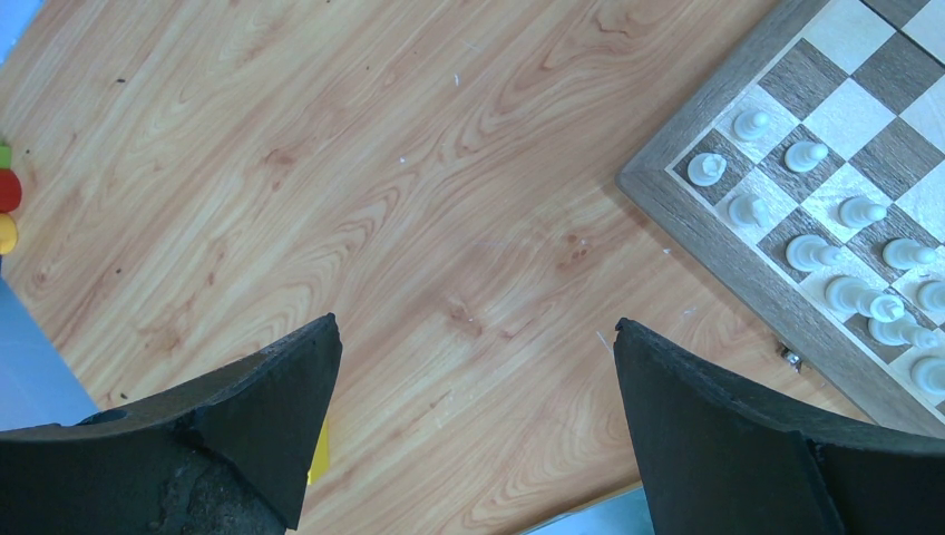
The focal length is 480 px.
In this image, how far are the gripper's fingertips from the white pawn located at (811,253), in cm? 18.9
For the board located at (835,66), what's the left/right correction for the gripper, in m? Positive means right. +0.182
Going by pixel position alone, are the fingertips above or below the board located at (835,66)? below
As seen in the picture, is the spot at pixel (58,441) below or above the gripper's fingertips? below
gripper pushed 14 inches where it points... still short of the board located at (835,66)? no
